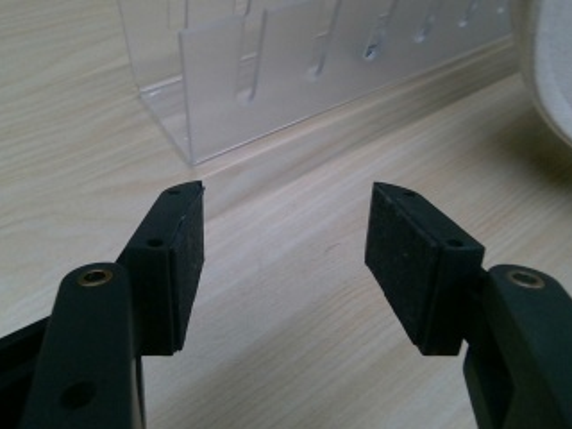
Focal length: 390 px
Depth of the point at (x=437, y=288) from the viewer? 7.9 centimeters
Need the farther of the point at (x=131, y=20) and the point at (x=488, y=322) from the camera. the point at (x=131, y=20)
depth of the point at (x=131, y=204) 16.9 centimeters
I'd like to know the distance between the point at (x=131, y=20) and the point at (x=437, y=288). 18.3 centimeters
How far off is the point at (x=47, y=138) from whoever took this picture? 18.5 centimeters
